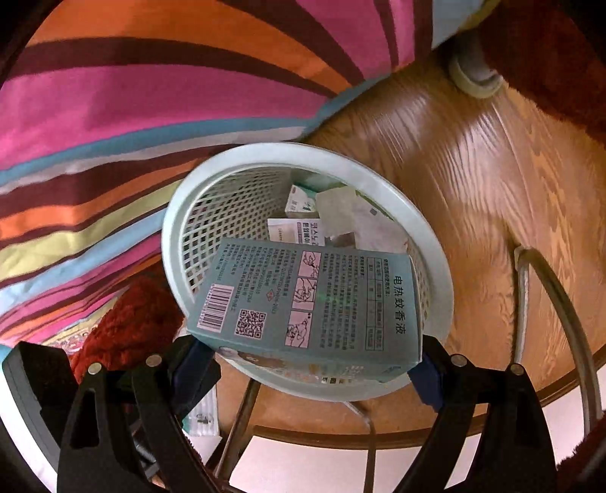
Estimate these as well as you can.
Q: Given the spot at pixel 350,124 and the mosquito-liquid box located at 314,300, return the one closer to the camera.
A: mosquito-liquid box located at 314,300
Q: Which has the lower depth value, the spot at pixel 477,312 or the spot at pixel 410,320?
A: spot at pixel 410,320
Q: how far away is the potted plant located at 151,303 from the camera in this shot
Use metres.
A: no potted plant visible
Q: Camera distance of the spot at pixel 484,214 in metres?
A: 0.274
